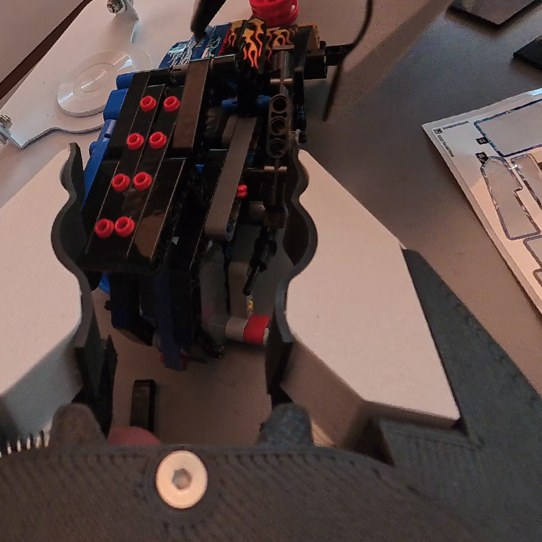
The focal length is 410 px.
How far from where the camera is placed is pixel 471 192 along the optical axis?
7.74 inches

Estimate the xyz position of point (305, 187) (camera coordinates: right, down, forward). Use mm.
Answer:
(8, -23, 112)

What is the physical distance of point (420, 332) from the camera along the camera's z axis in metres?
0.08

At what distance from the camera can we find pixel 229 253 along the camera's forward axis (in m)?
0.16

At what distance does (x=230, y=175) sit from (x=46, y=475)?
0.11m

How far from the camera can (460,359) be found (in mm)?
79

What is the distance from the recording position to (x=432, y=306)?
0.09 metres

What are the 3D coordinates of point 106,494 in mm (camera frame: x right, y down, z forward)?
(-20, 25, 50)

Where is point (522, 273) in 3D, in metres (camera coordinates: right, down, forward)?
(0.091, -0.003, 0.183)

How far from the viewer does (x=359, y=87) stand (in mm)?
155

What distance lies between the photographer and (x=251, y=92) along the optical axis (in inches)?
5.88

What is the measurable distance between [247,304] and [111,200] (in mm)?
73

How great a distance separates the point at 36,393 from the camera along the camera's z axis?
0.06 metres

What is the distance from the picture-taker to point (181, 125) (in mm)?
124

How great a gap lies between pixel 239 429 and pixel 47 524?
0.436 feet
